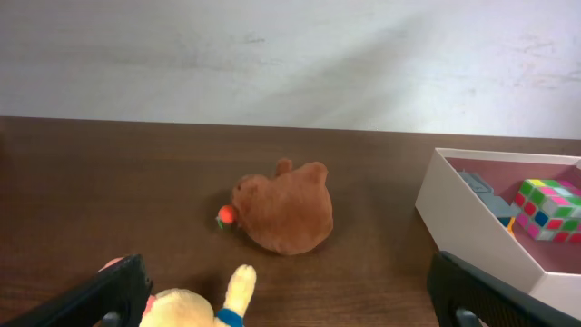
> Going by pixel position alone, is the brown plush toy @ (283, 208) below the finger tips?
No.
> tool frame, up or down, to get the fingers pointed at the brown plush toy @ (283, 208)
Down.
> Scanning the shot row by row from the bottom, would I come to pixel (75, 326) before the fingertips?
Yes.
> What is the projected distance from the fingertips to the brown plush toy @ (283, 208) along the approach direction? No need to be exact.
18 cm.
